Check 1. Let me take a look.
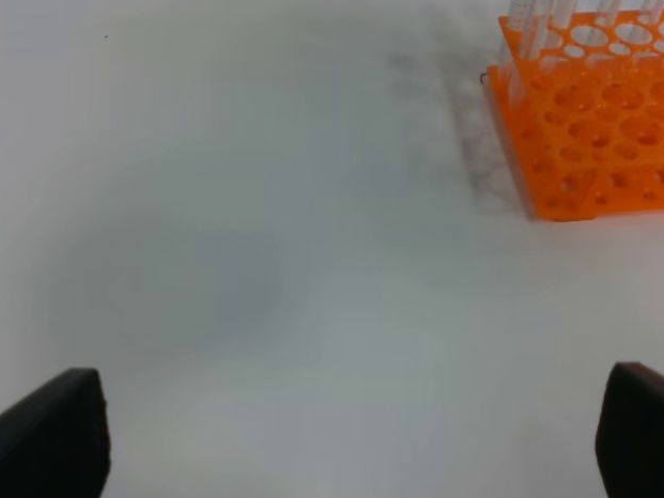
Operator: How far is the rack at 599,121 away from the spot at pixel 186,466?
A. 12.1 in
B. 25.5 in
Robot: A
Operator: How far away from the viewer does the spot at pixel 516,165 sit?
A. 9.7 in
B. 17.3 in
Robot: B
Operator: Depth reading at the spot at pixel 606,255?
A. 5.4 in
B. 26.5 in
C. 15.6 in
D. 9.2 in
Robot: C
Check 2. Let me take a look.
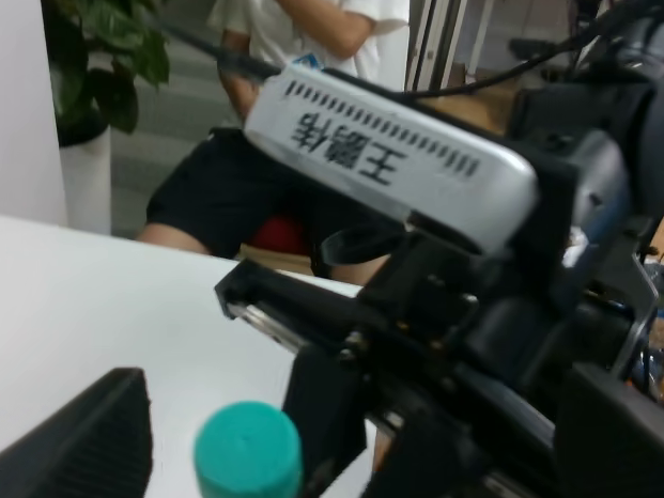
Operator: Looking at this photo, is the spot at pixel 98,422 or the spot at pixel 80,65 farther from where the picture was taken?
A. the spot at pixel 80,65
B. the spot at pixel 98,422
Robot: A
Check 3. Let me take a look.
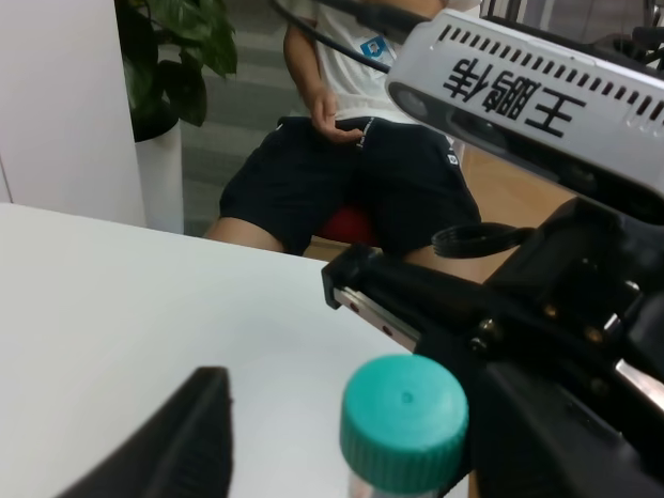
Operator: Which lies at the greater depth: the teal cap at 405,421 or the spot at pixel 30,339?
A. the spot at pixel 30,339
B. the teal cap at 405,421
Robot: A
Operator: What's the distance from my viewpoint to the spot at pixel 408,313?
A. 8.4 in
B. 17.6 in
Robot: A
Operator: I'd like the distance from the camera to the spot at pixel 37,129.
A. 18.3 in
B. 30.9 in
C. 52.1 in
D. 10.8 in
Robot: B
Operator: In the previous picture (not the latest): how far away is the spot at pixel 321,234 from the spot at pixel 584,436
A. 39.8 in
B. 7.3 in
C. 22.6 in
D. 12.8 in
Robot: A
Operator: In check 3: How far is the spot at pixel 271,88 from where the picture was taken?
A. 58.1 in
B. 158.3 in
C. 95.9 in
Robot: C
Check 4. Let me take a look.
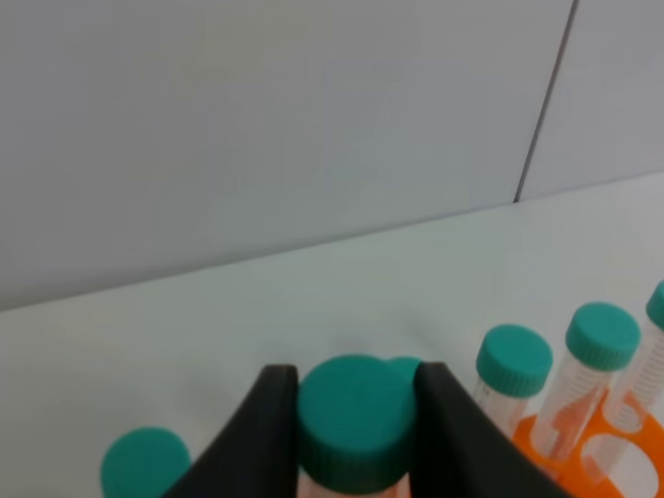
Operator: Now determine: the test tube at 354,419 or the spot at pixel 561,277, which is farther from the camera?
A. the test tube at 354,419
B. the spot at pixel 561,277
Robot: B
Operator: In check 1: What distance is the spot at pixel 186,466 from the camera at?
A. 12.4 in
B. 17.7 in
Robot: A
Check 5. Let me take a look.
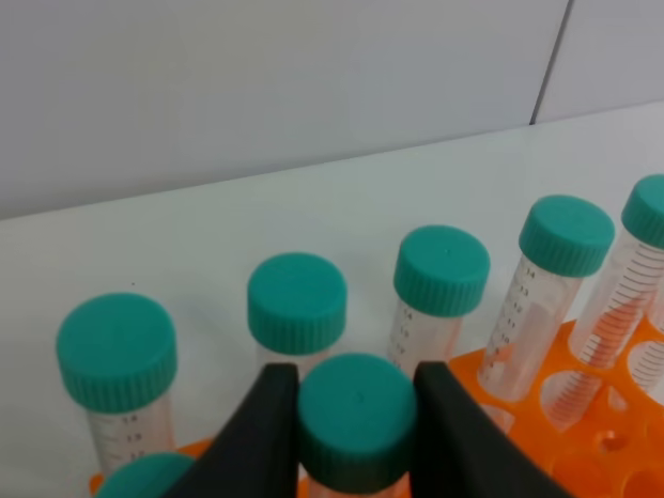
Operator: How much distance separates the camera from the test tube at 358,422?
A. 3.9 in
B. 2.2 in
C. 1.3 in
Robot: A
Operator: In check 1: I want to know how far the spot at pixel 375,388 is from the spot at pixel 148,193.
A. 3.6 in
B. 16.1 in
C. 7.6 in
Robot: C
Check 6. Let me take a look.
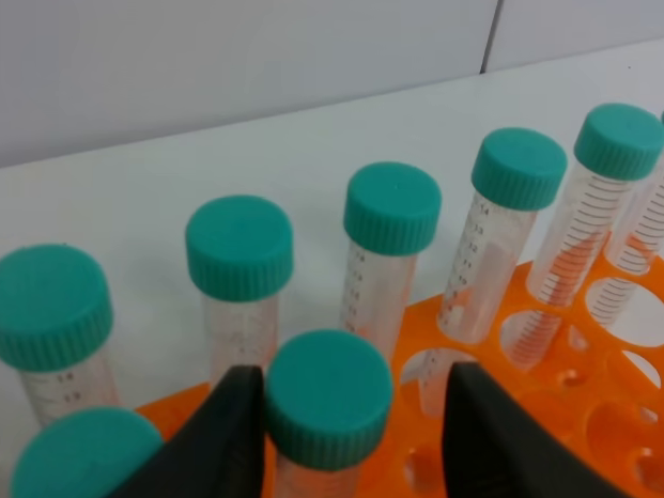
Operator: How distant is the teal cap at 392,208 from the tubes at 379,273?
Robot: 0.8 in.
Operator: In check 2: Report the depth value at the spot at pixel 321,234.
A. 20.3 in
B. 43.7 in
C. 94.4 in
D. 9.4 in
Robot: B
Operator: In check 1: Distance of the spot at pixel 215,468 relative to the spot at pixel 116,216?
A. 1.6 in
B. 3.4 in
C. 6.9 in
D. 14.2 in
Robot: C
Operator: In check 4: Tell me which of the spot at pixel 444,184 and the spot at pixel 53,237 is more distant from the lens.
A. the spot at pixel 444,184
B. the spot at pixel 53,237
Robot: A
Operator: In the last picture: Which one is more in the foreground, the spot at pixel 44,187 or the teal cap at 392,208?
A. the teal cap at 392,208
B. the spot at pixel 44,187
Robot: A
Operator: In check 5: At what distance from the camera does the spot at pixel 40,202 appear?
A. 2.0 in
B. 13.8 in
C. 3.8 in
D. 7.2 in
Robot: B
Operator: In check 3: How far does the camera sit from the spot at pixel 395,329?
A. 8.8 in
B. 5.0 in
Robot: A
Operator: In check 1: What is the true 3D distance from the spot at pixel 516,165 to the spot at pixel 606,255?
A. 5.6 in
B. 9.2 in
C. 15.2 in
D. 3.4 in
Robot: D
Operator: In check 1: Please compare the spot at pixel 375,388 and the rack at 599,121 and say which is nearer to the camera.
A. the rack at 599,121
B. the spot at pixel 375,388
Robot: B
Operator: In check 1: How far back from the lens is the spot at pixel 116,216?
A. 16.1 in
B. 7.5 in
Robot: A
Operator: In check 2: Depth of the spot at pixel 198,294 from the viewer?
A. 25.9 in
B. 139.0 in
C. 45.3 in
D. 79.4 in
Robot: A
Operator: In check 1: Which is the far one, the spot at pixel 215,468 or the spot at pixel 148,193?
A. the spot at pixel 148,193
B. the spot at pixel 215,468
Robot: A
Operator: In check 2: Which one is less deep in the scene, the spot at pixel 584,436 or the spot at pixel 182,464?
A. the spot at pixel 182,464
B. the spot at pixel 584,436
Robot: B
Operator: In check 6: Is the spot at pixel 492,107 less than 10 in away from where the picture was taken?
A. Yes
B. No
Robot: B
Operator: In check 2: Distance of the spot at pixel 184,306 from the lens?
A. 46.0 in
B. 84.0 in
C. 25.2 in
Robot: C
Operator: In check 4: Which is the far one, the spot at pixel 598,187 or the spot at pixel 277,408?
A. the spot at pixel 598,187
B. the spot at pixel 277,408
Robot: A
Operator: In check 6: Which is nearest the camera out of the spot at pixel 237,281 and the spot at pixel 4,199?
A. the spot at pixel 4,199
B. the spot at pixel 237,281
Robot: B
